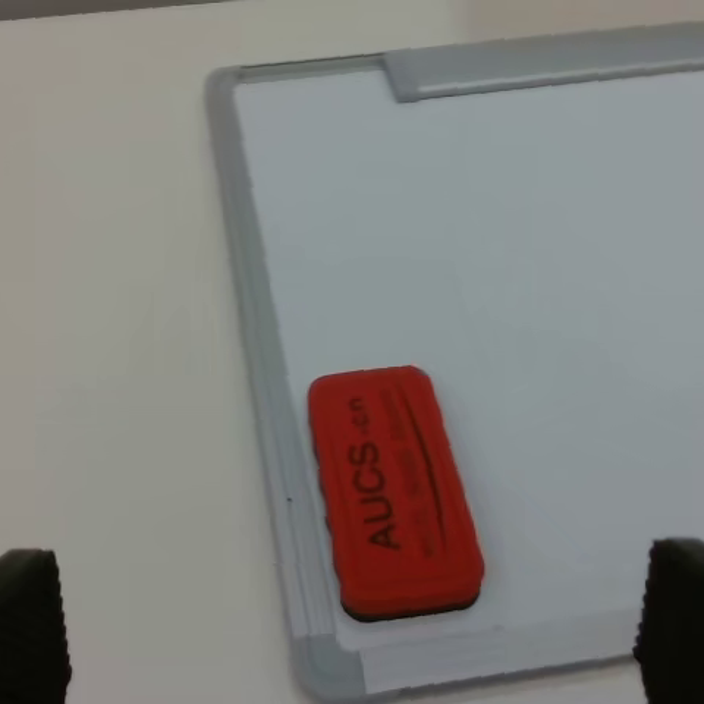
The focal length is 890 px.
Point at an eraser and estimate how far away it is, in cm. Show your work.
Location: (393, 493)
Endpoints: (326, 505), (460, 480)
Size in the image = sqrt((460 - 326)**2 + (505 - 480)**2) = 136 px
Real size ~ 5.8 cm
Depth = focal length * real size / size in the image = 890 * 5.8 / 136 = 38.0 cm
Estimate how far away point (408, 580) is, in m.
0.351
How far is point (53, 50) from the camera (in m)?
0.605
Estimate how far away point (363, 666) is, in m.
0.345
